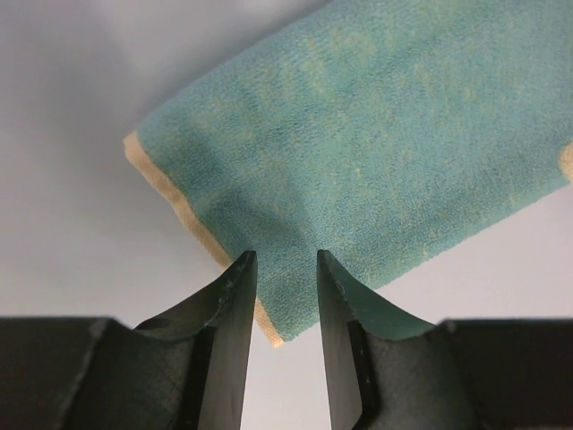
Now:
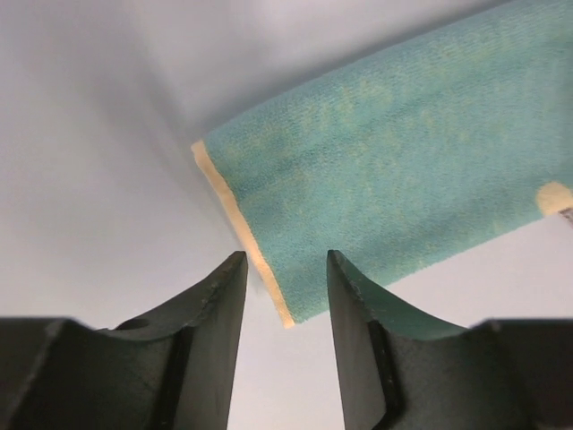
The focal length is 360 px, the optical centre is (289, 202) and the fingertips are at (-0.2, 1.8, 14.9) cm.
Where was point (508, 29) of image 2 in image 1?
out of view
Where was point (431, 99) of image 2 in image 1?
[425, 47]
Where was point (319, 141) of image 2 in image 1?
[286, 116]
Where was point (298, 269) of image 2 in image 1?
[281, 277]
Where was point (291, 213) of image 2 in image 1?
[264, 210]
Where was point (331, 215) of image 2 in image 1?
[315, 207]
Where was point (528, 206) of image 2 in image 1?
[550, 172]
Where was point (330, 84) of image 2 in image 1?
[291, 37]
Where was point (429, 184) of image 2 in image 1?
[430, 156]
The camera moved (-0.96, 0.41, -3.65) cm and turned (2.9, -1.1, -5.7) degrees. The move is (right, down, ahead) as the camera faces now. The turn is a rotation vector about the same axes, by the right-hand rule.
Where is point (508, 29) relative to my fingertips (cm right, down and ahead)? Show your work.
Same point in image 1: out of view, so can't triangulate
Estimated depth ≈ 16.1 cm
Right of the camera ≈ 9.7 cm
Down from the camera ≈ -7.6 cm
Offset = (right, down, depth) - fingertips = (9.7, -7.6, 16.1) - (-0.2, 1.8, 14.9) = (9.9, -9.4, 1.2) cm
Between the fingers? no
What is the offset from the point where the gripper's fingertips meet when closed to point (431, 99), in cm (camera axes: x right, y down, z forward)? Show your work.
Same point in image 1: (425, 47)
Lens distortion: small
Corrected for the turn = (425, 47) rotated by (-2.9, 1.1, 5.7) degrees = (444, 81)
Disparity in y = 81 - 99 = -18 px
Pixels from centre = 81 - 202 = -121 px
Depth = (focal length × move down - pixels from centre × move ahead) / disparity = (360 × 0.41 - (-121) × (-3.65)) / (-18) = (147.6 - 441.65) / (-18) = -294.05 / (-18) = 16.3 cm
Right of the camera = (x - centre x) × depth / focal length = (431 - 289) × 16.3 / 360 = 6.4 cm
Down from the camera = (y - centre y) × depth / focal length = (99 - 202) × 16.3 / 360 = -4.7 cm
Offset = (right, down, depth) - fingertips = (6.4, -4.7, 16.3) - (-0.2, 1.8, 14.9) = (6.6, -6.5, 1.4) cm
Between the fingers? no
